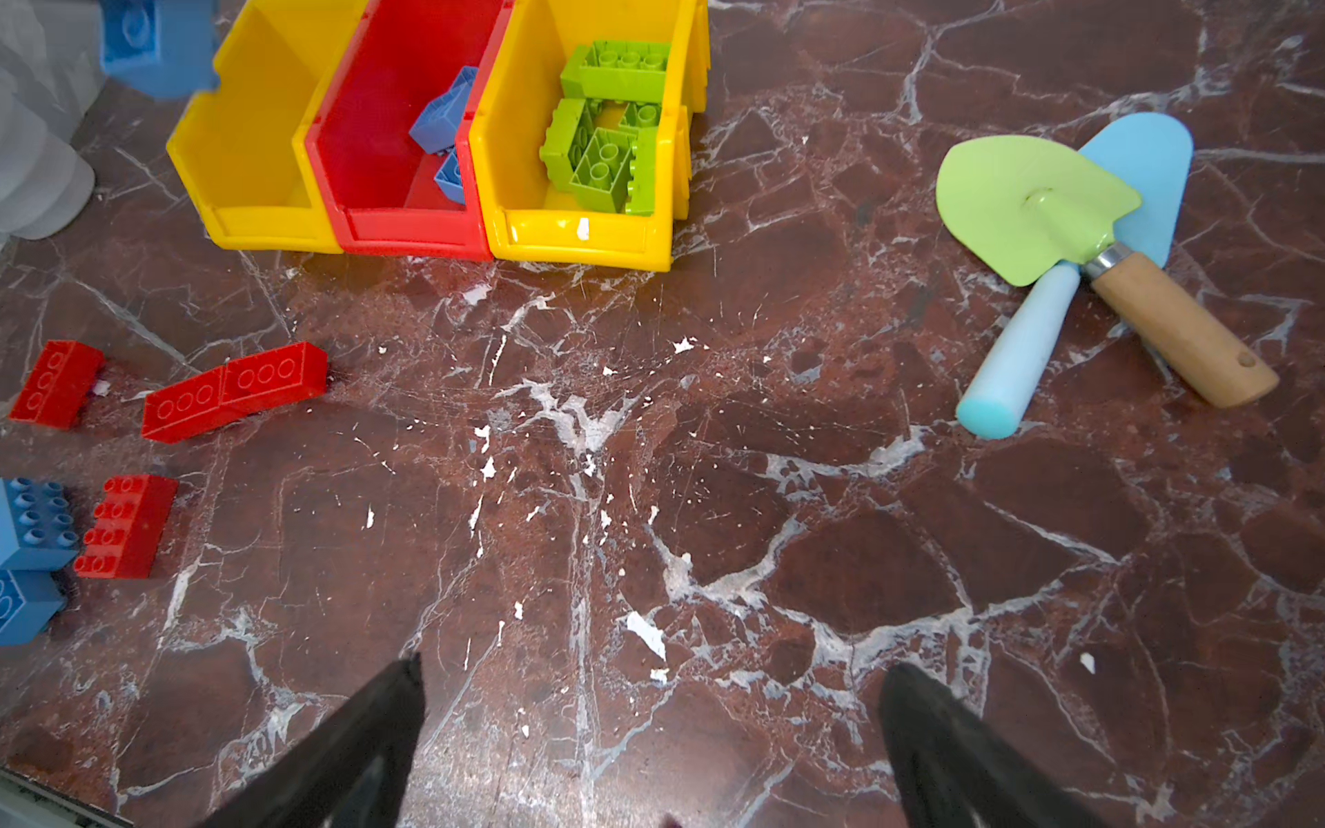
what length is the studs-up red brick at (x=264, y=381)
(Unit: cm) Round it. Answer: 14 cm.
How far is it from the red container at (x=416, y=41) over to the studs-up red brick at (x=264, y=381)? (Unit: cm) Round it. Answer: 27 cm.
Is the red container at (x=416, y=41) or the green lego at (x=563, y=148) the nearer one? Answer: The green lego.
